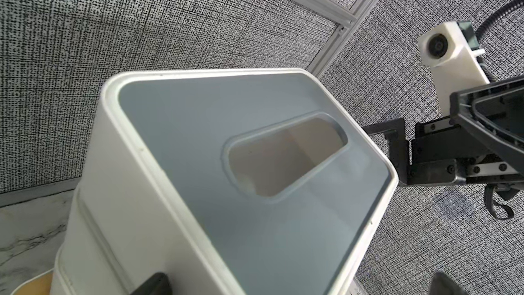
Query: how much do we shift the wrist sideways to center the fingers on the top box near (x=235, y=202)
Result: Left by 24 mm
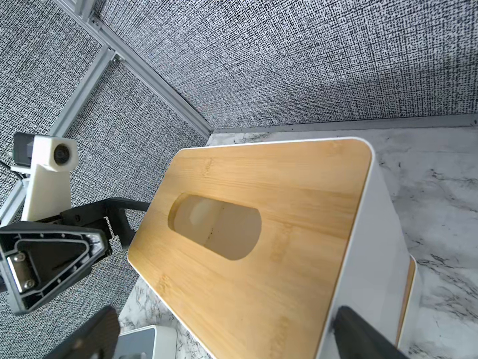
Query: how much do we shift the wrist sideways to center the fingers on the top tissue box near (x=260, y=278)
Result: Right by 17 mm
